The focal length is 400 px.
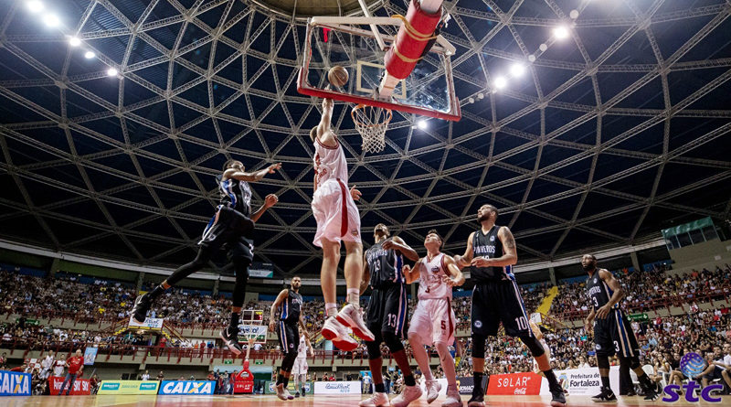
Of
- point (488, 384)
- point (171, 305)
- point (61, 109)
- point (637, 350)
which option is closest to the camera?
point (637, 350)

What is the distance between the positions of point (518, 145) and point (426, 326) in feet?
65.0

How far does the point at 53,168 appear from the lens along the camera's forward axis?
967 inches

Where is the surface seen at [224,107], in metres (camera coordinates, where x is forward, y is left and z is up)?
(20.97, 7.34, 4.99)

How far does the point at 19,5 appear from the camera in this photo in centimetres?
1543

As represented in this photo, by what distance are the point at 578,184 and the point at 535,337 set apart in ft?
77.0

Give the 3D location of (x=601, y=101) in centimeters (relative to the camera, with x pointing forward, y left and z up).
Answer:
(1914, -1122, 482)

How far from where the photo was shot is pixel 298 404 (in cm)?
552

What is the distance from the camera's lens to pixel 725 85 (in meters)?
17.7

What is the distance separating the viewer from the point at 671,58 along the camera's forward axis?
16406mm

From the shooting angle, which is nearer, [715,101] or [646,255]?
[715,101]

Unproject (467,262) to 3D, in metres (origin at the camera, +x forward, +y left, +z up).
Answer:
(5.39, -1.36, -0.78)

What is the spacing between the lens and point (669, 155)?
869 inches

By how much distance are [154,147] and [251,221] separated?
68.7 ft

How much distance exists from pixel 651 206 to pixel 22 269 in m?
45.3

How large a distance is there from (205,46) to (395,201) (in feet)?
51.7

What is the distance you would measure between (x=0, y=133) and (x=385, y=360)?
2711 cm

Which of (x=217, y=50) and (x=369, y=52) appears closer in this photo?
(x=369, y=52)

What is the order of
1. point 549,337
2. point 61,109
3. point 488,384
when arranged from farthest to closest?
point 549,337 → point 61,109 → point 488,384

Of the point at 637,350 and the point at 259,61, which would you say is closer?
the point at 637,350

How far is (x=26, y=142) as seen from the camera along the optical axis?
2198cm

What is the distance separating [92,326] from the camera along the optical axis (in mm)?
28375

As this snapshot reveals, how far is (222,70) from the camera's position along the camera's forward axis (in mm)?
19656
